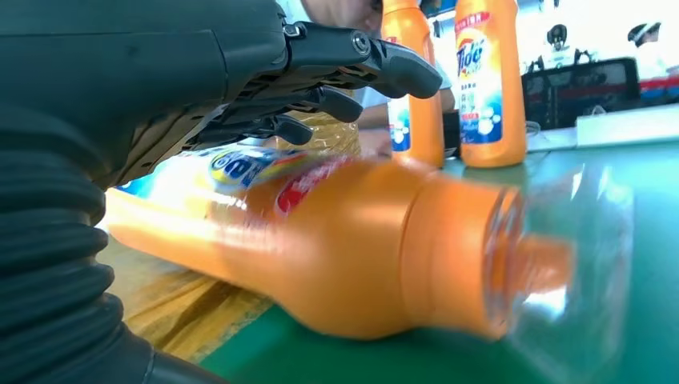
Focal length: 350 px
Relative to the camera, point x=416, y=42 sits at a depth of 20.1in.
